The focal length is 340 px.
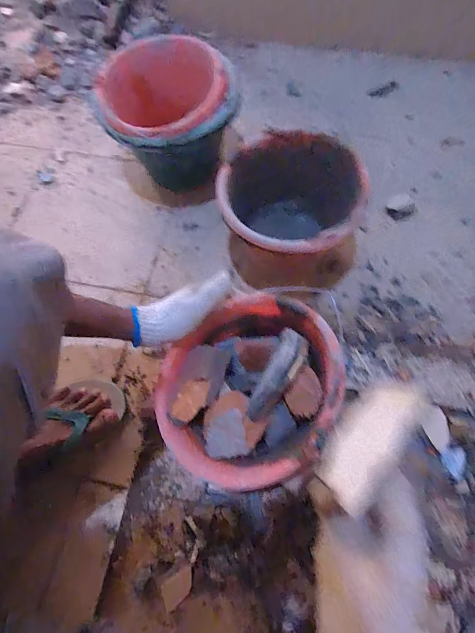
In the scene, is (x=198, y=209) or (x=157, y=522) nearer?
(x=157, y=522)

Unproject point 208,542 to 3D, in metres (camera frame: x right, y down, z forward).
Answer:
(-0.043, 0.336, 0.506)

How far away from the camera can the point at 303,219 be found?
0.673m

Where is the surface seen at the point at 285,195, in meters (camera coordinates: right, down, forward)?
(0.092, -0.232, 0.653)

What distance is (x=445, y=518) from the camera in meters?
0.515

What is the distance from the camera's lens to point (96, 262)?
708 millimetres

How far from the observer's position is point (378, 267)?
673 mm

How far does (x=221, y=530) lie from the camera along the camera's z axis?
515mm

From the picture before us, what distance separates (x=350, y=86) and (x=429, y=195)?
35.1cm

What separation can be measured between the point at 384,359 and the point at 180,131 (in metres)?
0.533

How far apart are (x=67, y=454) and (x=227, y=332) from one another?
0.313 m

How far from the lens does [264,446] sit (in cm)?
49.4

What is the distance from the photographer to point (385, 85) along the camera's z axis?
83.6cm

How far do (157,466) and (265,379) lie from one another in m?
0.263

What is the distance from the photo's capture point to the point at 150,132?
0.578 m

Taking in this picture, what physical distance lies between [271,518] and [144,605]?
212 millimetres

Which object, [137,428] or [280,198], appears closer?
[137,428]

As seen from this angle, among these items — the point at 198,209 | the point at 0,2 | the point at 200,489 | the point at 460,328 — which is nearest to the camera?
the point at 200,489

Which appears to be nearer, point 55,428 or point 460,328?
point 55,428

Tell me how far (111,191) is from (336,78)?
61.8cm

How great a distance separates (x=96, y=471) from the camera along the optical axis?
53.9cm

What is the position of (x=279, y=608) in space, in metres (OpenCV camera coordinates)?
(0.059, 0.410, 0.477)

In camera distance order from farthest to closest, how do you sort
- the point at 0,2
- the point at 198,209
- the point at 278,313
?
the point at 0,2
the point at 198,209
the point at 278,313
